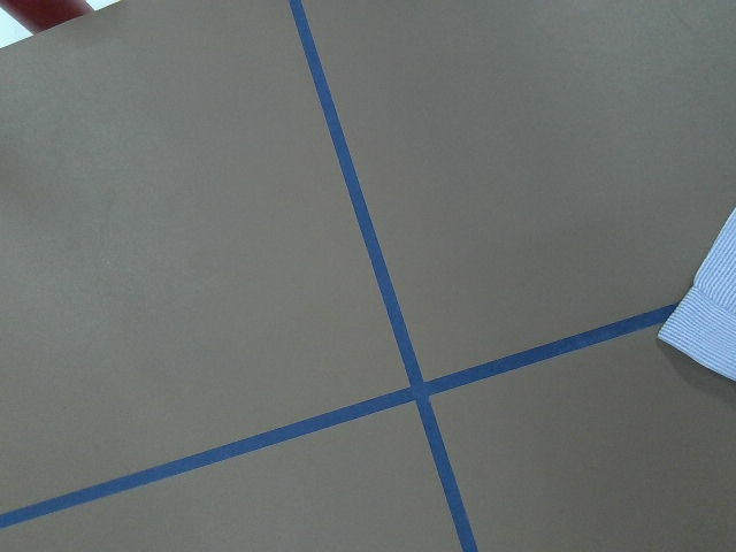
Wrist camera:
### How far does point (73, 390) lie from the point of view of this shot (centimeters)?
41.5 centimeters

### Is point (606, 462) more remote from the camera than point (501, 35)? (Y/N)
N

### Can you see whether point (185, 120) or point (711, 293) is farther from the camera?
Point (185, 120)

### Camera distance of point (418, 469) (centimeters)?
37.5 centimeters

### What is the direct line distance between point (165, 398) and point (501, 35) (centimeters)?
38.4 centimeters

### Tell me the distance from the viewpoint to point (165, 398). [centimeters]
40.5 centimeters

